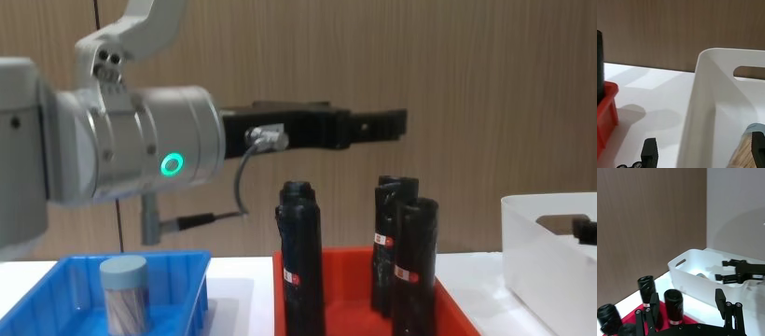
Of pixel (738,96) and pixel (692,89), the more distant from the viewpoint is pixel (738,96).
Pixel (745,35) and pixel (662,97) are 203 millimetres apart.
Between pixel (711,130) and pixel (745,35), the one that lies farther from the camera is pixel (745,35).
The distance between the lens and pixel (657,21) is 470 millimetres.
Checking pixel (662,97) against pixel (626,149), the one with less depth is pixel (626,149).
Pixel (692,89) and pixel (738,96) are 155 millimetres apart.
